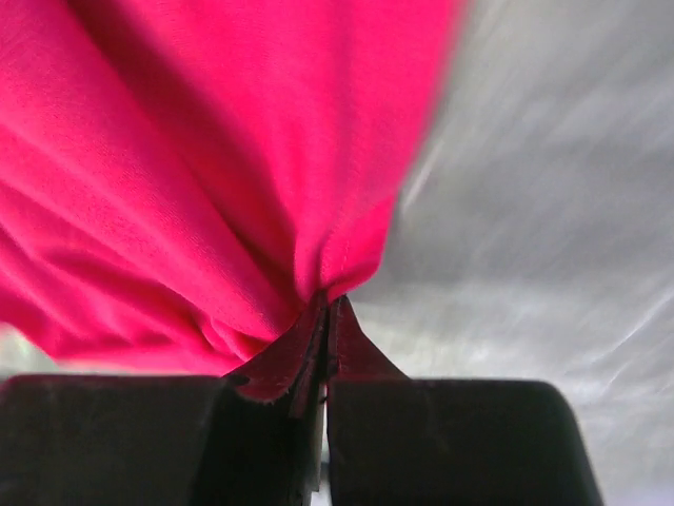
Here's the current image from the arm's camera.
> how much further does the gripper need to advance to be level with the red fabric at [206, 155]
Use cm. Leave out the unit.
1.9
> Can you confirm the jaws are lined up with the red fabric to within 3 centimeters? (yes/no)
no
